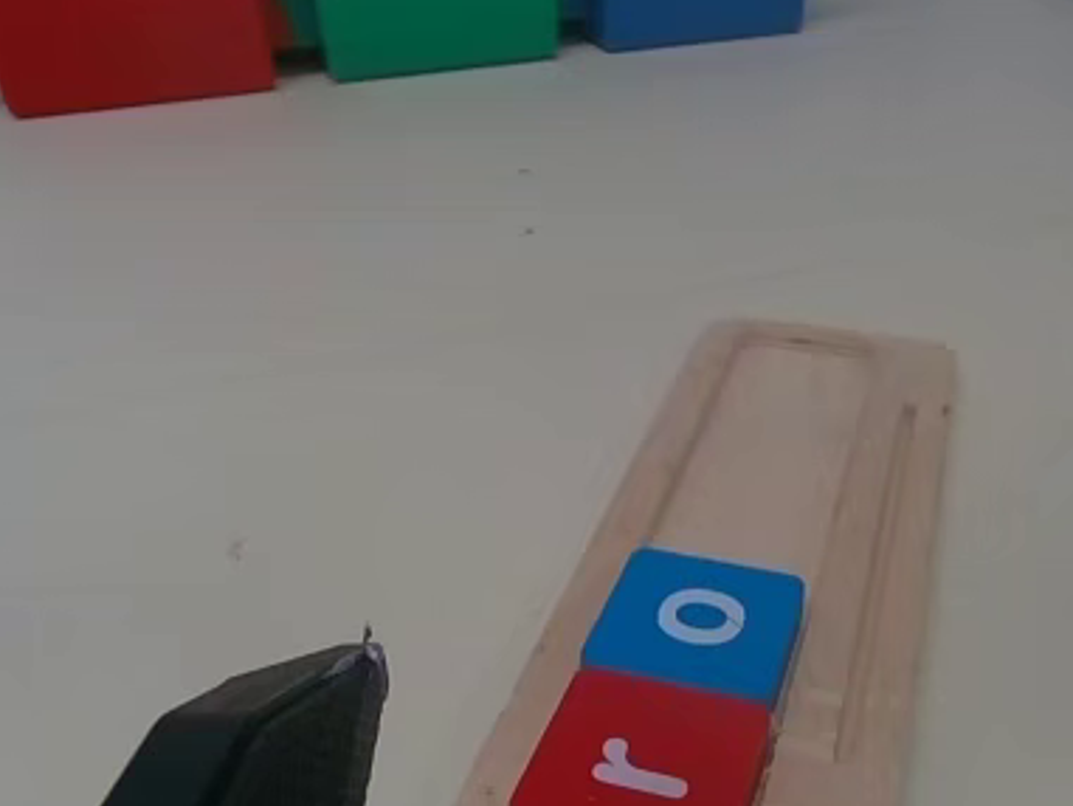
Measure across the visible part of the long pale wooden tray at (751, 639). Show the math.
Real span: about 6.0 cm
Edges: (555, 607), (919, 668)
Apparent span = sqrt((919 - 555)^2 + (668 - 607)^2) = 369 px
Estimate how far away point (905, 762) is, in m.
0.170
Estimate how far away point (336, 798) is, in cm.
9.1
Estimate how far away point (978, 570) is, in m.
0.205
